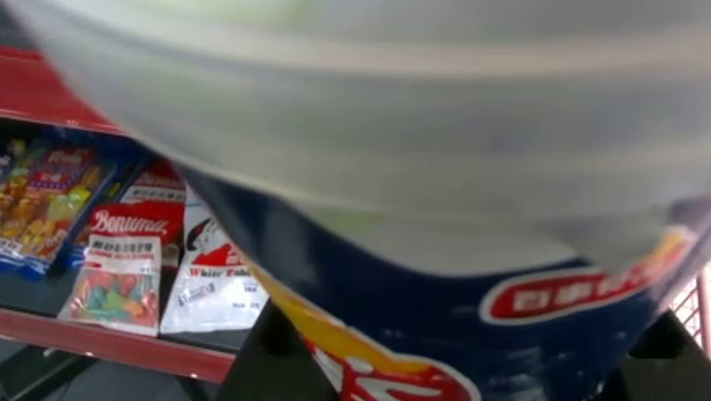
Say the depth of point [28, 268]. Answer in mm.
~727 mm.
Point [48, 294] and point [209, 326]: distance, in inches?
~8.7 in.
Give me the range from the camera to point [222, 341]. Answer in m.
~0.665 m.
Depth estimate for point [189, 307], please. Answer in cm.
~67.7 cm.
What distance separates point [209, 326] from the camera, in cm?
~66.8 cm.
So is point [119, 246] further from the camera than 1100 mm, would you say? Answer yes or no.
No.
